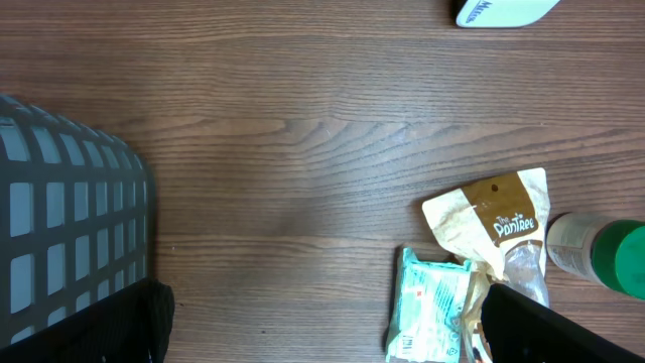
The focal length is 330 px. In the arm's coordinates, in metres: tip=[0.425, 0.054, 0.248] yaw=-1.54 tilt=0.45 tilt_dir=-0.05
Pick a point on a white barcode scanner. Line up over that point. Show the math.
White barcode scanner: pixel (525, 15)
Going straight down, the gripper lands at: (313, 213)
Offset right in the picture ~ 0.206 m
Offset up in the picture ~ 0.200 m
Picture right, in the arm's axes = (cos(yaw), sin(yaw)) = (cos(-1.54), sin(-1.54)) = (0.031, -1.000)
Picture up, in the arm's axes = (-sin(yaw), cos(yaw)) = (1.000, 0.031)
Move = offset right * picture right + offset up * picture up = 0.206 * (0.031, -1.000) + 0.200 * (1.000, 0.031) = (0.206, -0.200) m
Goal = tip + move = (0.425, 0.054) + (0.206, -0.200) = (0.631, -0.146) m
Length of the move = sqrt(0.206**2 + (-0.200)**2) = 0.287 m
Lined up to begin with (within 0.02 m)? 0.287 >= 0.02, so no
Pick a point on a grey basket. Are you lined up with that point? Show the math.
Grey basket: pixel (77, 191)
Going straight down, the gripper lands at: (313, 213)
Offset right in the picture ~ -0.145 m
Offset up in the picture ~ 0.026 m
Picture right, in the arm's axes = (cos(yaw), sin(yaw)) = (cos(-1.54), sin(-1.54)) = (0.031, -1.000)
Picture up, in the arm's axes = (-sin(yaw), cos(yaw)) = (1.000, 0.031)
Move = offset right * picture right + offset up * picture up = -0.145 * (0.031, -1.000) + 0.026 * (1.000, 0.031) = (0.022, 0.146) m
Goal = tip + move = (0.425, 0.054) + (0.022, 0.146) = (0.447, 0.200) m
Length of the move = sqrt(0.022**2 + 0.146**2) = 0.148 m
Lined up (within 0.02 m)? 0.148 >= 0.02, so no
